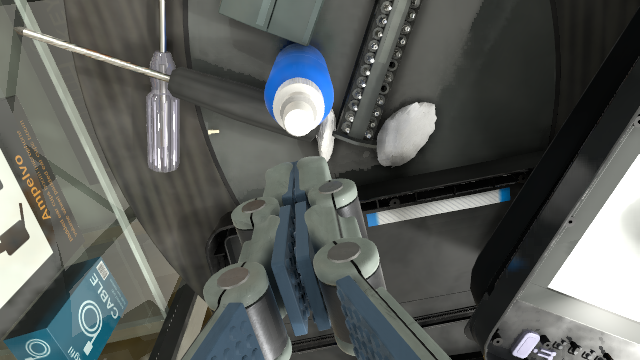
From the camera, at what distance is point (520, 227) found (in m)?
0.315

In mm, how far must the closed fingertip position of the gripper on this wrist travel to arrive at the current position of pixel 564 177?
186

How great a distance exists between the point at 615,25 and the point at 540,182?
0.509ft

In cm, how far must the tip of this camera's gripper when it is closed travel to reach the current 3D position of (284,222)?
3.6

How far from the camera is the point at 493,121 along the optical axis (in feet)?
1.266

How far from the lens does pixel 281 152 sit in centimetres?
39.0

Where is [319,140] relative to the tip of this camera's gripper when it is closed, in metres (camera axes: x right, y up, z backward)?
(0.006, 0.042, -0.195)

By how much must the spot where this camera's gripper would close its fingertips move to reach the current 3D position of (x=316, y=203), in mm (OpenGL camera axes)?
(5, 3, 29)

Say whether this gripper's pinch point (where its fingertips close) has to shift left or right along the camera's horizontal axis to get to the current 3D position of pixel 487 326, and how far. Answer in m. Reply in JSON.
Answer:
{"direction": "right", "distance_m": 0.116}

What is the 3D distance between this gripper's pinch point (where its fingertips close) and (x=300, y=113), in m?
0.064

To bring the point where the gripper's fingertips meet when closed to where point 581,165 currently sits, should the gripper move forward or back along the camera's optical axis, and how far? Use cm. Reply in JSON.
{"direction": "forward", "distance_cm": 9.3}

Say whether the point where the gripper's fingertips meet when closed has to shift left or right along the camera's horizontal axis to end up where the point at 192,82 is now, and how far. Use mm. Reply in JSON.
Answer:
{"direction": "left", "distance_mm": 86}

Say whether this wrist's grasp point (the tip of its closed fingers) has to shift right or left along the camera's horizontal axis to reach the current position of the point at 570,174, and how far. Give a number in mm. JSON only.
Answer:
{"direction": "right", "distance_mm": 155}

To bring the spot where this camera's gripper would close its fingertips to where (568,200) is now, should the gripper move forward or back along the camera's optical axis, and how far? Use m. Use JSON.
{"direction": "forward", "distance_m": 0.093}

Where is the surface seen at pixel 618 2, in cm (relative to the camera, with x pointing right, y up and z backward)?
(23.1, 13.7, -35.2)

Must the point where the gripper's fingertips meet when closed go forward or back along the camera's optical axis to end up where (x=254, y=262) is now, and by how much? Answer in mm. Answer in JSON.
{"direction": "back", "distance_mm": 54}

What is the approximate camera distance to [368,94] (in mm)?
356

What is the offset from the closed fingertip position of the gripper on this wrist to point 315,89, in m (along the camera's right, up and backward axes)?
(0.004, 0.058, -0.072)

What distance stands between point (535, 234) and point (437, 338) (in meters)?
0.231

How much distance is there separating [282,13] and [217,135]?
121 millimetres
